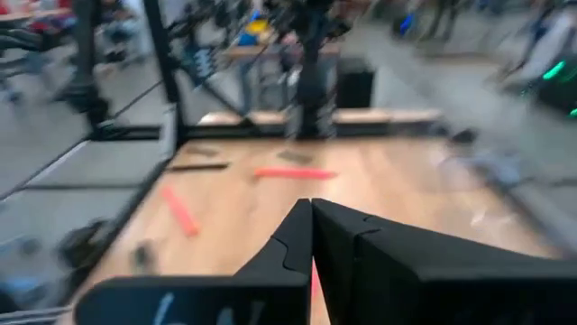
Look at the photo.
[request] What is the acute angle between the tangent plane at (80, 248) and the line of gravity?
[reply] 6°
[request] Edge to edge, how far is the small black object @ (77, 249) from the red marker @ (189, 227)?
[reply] 10.6cm
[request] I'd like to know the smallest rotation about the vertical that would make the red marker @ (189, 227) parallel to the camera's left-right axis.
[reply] 53°
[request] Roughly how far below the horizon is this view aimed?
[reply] 32°
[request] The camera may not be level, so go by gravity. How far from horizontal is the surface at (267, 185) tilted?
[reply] 0°
